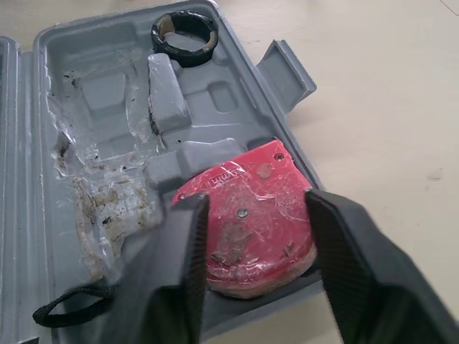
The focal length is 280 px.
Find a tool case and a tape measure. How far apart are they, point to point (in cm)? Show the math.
Tool case: at (108, 93), depth ≈ 17.4 cm
Tape measure: at (252, 239), depth ≈ 10.9 cm
Offset across the image ≈ 11.3 cm
Depth offset = 17.4 - 10.9 = 6.5 cm
Straight-line distance = √(offset across the image² + depth offset²) = √(11.3² + 6.5²) = 13.0 cm
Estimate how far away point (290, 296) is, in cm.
10.5
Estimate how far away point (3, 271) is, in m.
0.111
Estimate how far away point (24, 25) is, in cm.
22.0
